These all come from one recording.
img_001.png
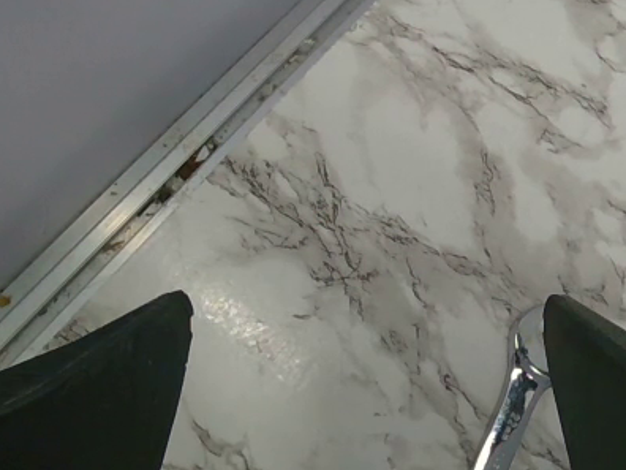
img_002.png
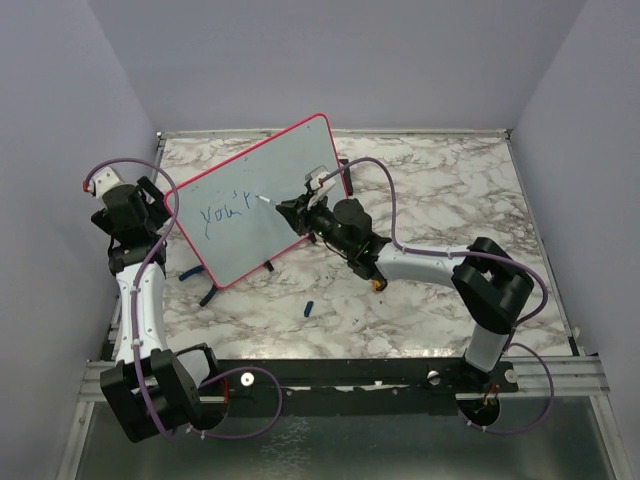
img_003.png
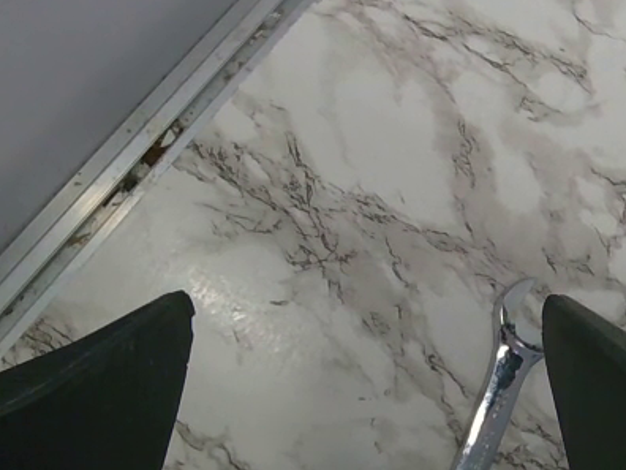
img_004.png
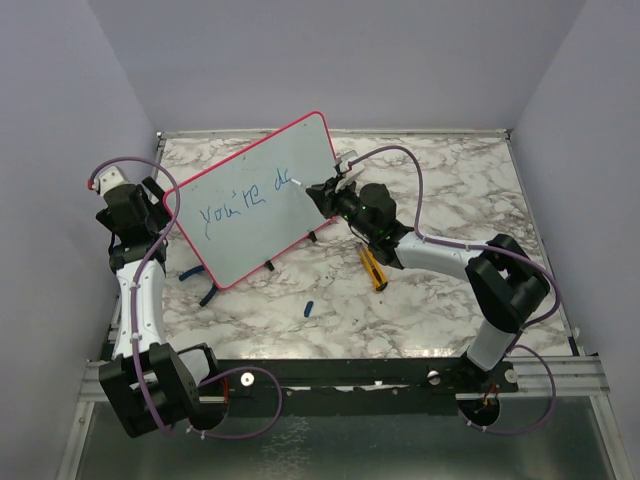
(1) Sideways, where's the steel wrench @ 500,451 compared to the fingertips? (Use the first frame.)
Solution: right 2.6 in
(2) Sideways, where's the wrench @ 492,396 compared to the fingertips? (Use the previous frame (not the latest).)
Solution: right 2.4 in
